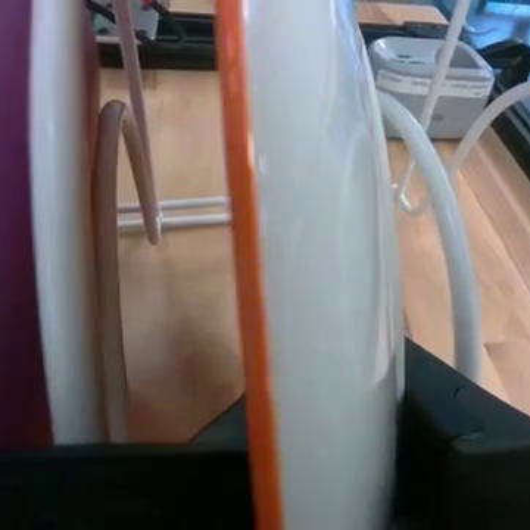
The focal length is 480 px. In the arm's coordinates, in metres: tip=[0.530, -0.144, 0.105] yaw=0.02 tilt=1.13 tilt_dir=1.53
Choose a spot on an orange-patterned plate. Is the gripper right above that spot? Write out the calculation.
Orange-patterned plate: pixel (304, 252)
Where the gripper would land: (306, 503)
Offset right in the picture ≈ -0.018 m
Offset up in the picture ≈ -0.026 m (measured in the arm's xy plane; from this camera angle, the point appears above the landing spot)
Picture right, in the arm's axes = (cos(yaw), sin(yaw)) = (cos(0.02), sin(0.02)) = (1.000, 0.020)
Picture up, in the arm's axes = (-sin(yaw), cos(yaw)) = (-0.020, 1.000)
Move = offset right * picture right + offset up * picture up = -0.018 * (1.000, 0.020) + (-0.026) * (-0.020, 1.000) = (-0.017, -0.026) m
New position = tip + move = (0.530, -0.144) + (-0.017, -0.026) = (0.513, -0.170) m
Distance to move = sqrt((-0.017)^2 + (-0.026)^2) = 0.031 m
Lined up (within 0.02 m)? 0.031 >= 0.02, so no
